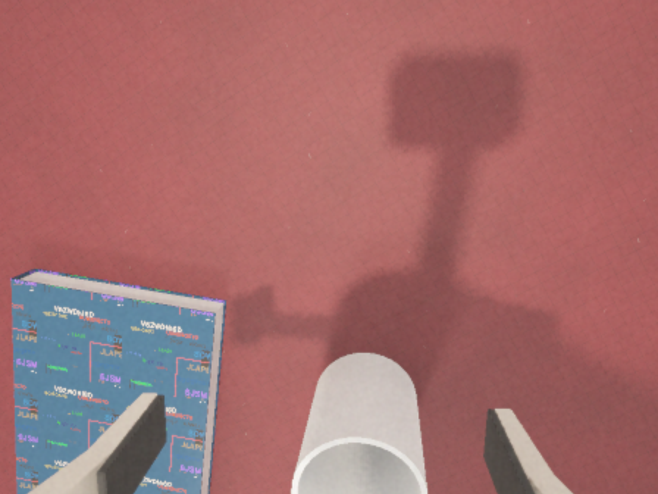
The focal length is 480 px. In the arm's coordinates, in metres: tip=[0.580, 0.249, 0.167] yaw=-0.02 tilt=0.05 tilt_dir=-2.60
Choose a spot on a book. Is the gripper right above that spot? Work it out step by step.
Book: pixel (105, 368)
Spot straight below the gripper: (354, 266)
Gap right in the picture ≈ -0.169 m
Gap up in the picture ≈ -0.073 m
Picture right, in the arm's axes = (cos(yaw), sin(yaw)) = (cos(-0.02), sin(-0.02)) = (1.000, -0.020)
Picture up, in the arm's axes = (-sin(yaw), cos(yaw)) = (0.020, 1.000)
Move = gap right × picture right + gap up × picture up = -0.169 × (1.000, -0.020) + (-0.073) × (0.020, 1.000) = (-0.170, -0.070) m
Goal = tip + move = (0.580, 0.249) + (-0.170, -0.070) = (0.410, 0.179) m
Length of the move = √((-0.170)² + (-0.070)²) = 0.184 m
Lined up (within 0.02 m)? 0.184 ≥ 0.02, so no
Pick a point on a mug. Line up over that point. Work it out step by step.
Mug: pixel (367, 415)
Spot straight below the gripper: (354, 266)
Gap right in the picture ≈ 0.013 m
Gap up in the picture ≈ -0.063 m
Picture right, in the arm's axes = (cos(yaw), sin(yaw)) = (cos(-0.02), sin(-0.02)) = (1.000, -0.020)
Picture up, in the arm's axes = (-sin(yaw), cos(yaw)) = (0.020, 1.000)
Move = gap right × picture right + gap up × picture up = 0.013 × (1.000, -0.020) + (-0.063) × (0.020, 1.000) = (0.012, -0.063) m
Goal = tip + move = (0.580, 0.249) + (0.012, -0.063) = (0.592, 0.186) m
Length of the move = √(0.012² + (-0.063)²) = 0.064 m
Lined up to begin with (within 0.02 m)? 0.064 ≥ 0.02, so no
